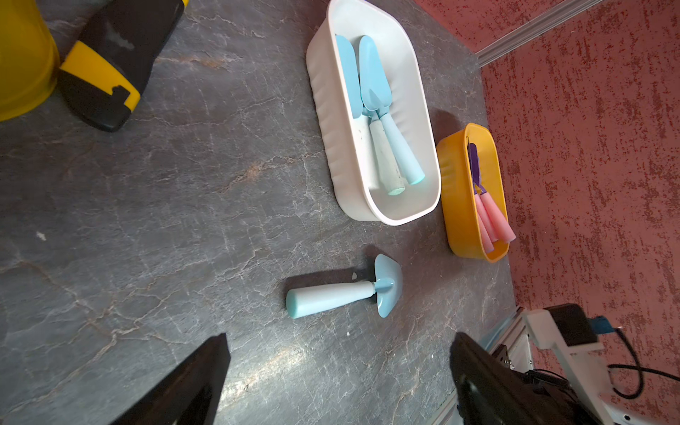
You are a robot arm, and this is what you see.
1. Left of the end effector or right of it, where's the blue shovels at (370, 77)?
Right.
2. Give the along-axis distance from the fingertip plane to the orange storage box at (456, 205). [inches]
13.1 inches.
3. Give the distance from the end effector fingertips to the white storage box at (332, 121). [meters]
0.223 meters.
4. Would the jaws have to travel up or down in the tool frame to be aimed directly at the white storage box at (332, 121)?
Up.
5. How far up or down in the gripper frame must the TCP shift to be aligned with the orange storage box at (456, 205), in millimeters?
101 millimeters down.
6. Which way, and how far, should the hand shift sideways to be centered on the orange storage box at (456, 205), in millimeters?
219 millimeters to the right.
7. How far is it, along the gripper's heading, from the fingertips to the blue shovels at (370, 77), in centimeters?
31.3 centimeters.
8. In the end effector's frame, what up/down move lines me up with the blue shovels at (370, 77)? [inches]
3.7 inches up.
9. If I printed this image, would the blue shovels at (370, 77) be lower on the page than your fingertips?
No.
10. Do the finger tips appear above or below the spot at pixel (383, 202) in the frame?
Below.
